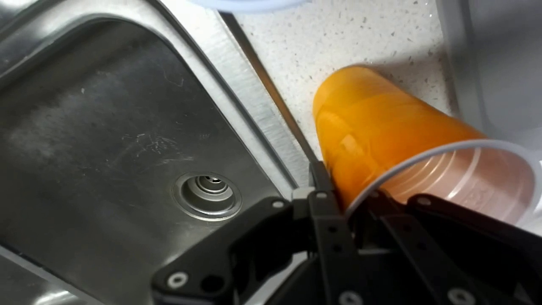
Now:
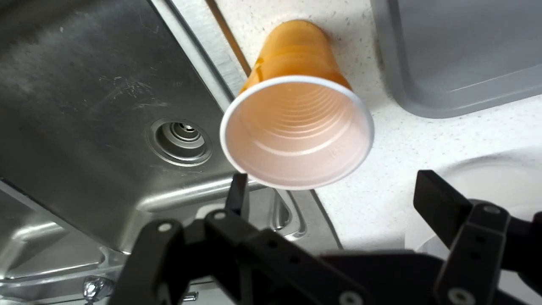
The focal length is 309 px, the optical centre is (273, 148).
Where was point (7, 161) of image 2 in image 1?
[26, 233]
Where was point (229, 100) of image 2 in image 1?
[271, 156]
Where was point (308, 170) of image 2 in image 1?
hidden
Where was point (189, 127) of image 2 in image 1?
[215, 178]
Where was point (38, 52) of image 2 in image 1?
[59, 116]
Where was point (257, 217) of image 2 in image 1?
hidden
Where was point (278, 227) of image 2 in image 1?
hidden
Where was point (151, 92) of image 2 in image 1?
[176, 147]
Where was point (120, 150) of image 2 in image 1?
[144, 209]
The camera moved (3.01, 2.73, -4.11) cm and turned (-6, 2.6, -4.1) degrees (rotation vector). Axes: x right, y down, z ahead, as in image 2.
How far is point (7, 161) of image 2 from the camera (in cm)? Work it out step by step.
In image 1: (26, 233)
Lens distortion: small
Without the rotation = (26, 233) rotated by (6, -2.6, 4.1) degrees = (3, 183)
Parallax in y = 183 - 161 = 22 px
Pixels from centre = 183 - 148 = 35 px
Depth = (focal length × move down - pixels from centre × move ahead) / parallax = (309 × 2.73 - 35 × (-4.11)) / 22 = (843.57 - (-143.85)) / 22 = 987.42 / 22 = 44.9 cm
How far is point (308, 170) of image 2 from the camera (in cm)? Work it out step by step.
In image 1: hidden, so can't triangulate
Depth ≈ 22.9 cm
